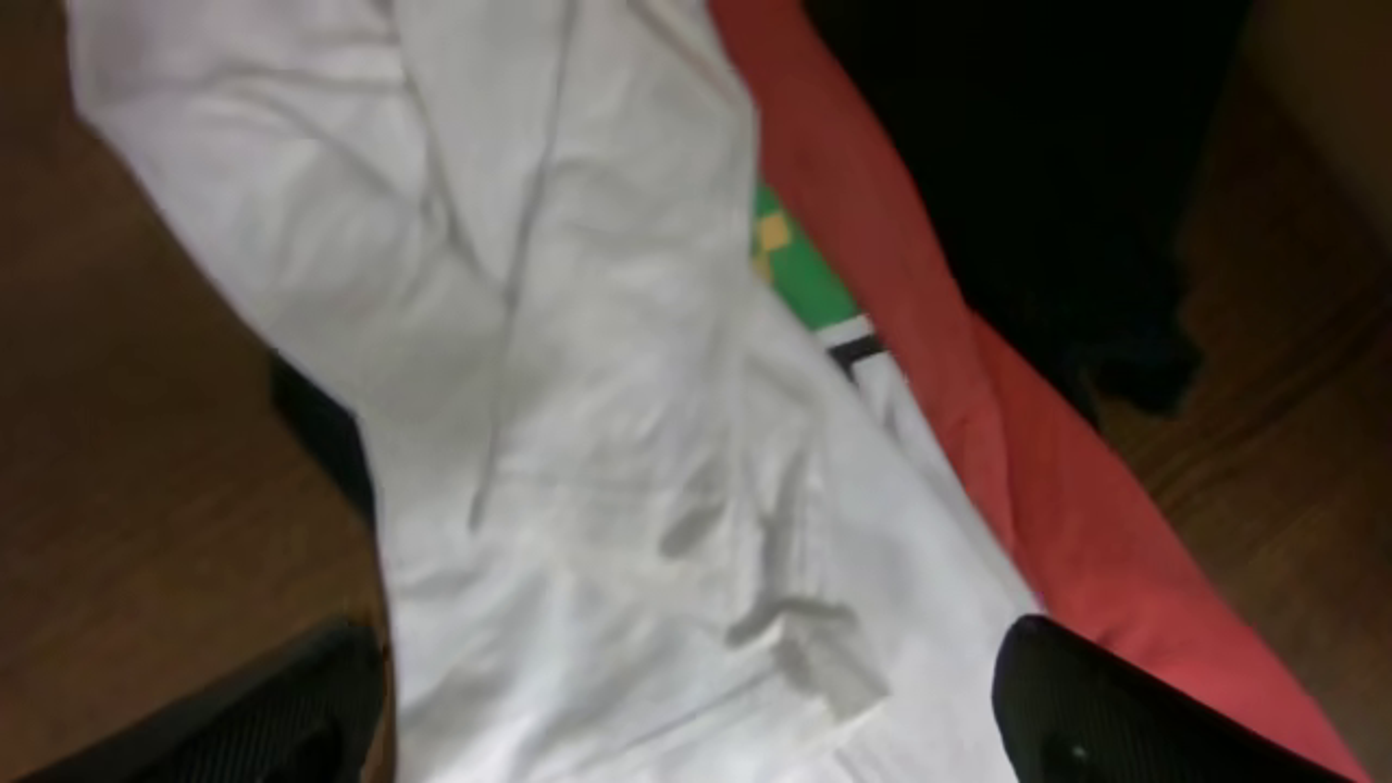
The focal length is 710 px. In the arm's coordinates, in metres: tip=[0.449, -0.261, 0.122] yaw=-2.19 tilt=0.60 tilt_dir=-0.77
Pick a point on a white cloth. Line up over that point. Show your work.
White cloth: at (707, 599)
Where the gripper would land: (654, 577)
Error right in the image: about 0.014 m
Error up in the image: about -0.006 m
Image right, in the arm's axes = (cos(yaw), sin(yaw)) = (cos(-2.19), sin(-2.19)) = (-0.580, -0.814)
Image up, in the arm's axes = (-sin(yaw), cos(yaw)) = (0.814, -0.580)
Move = error right * image right + error up * image up = 0.014 * (-0.580, -0.814) + (-0.006) * (0.814, -0.580) = (-0.013, -0.008) m
Goal = tip + move = (0.449, -0.261) + (-0.013, -0.008) = (0.436, -0.269) m
Length of the move = sqrt((-0.013)^2 + (-0.008)^2) = 0.015 m
Lined up before the move (within 0.02 m)? 0.015 < 0.02, so yes
